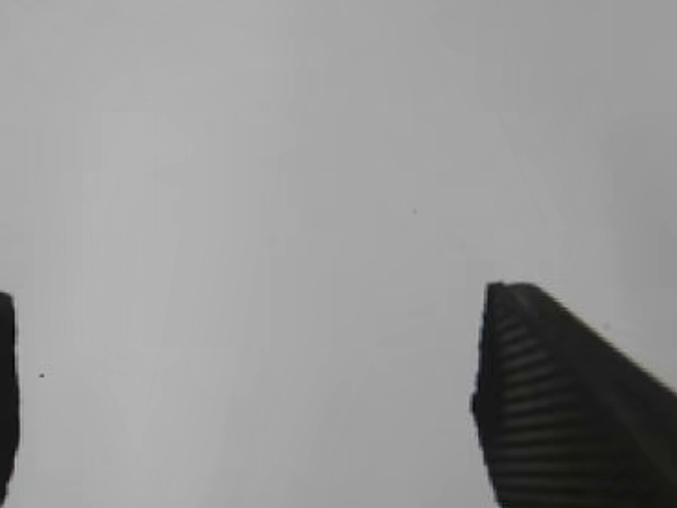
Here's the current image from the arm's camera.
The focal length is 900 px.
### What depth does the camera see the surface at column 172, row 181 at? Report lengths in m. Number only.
0.410

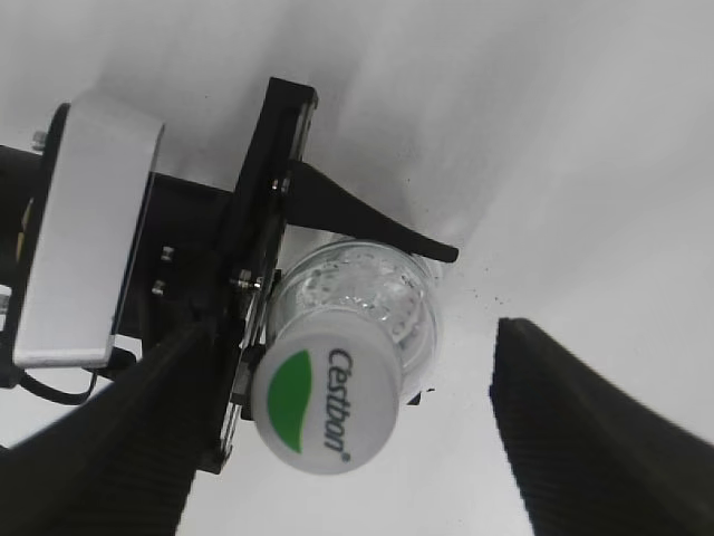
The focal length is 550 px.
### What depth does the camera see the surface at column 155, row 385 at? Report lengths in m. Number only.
0.091

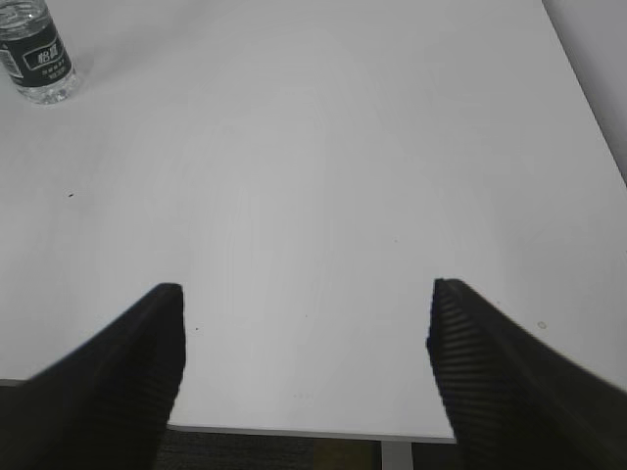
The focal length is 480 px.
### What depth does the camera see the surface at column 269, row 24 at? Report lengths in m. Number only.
0.585

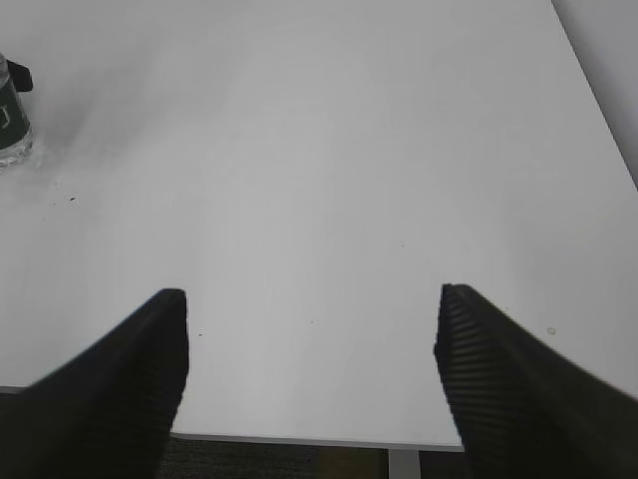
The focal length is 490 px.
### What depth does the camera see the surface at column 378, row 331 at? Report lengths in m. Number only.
0.364

